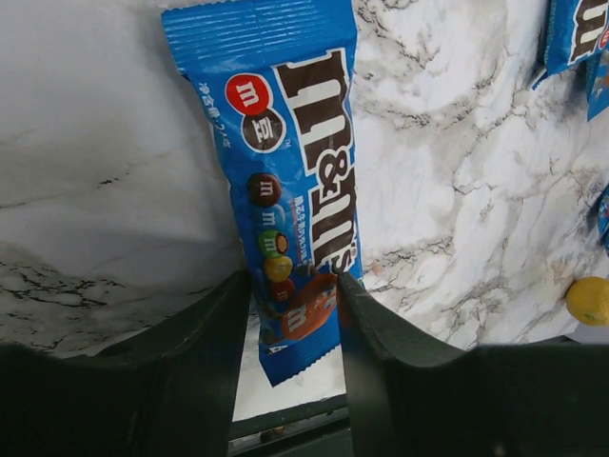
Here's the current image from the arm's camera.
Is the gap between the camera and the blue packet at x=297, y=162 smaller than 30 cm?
yes
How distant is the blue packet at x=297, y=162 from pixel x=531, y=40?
17.8 cm
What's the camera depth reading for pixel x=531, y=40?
20.5 cm
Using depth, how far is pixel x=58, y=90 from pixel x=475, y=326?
35.0 cm
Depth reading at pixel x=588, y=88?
24.9 cm
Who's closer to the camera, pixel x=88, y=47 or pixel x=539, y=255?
pixel x=88, y=47
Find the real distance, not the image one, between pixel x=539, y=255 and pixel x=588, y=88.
17.3 cm
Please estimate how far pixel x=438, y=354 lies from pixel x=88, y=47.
10.8 cm
